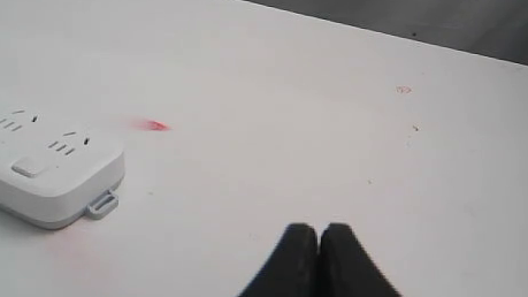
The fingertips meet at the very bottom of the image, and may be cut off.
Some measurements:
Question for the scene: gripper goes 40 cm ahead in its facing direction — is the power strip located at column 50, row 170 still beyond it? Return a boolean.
False
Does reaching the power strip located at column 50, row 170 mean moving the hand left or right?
Left
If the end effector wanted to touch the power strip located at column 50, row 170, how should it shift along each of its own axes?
Left by 15.4 cm, down by 6.4 cm, forward by 21.1 cm
